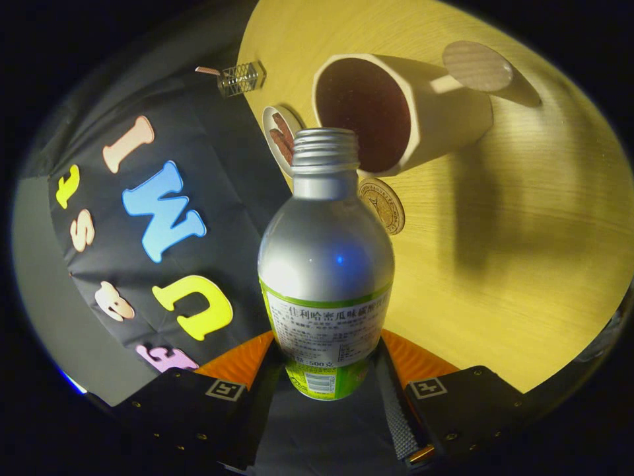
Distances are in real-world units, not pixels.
Distance from pixel 181,266 to pixel 166,168? -> 16.6 in
Calculate the distance from pixel 236,305 to pixel 223,110. -> 33.7 in
how far apart pixel 484,325 and pixel 406,234 -> 8.7 in
Of pixel 223,110 and pixel 484,325, which lies nearer to the camera? -> Pixel 484,325
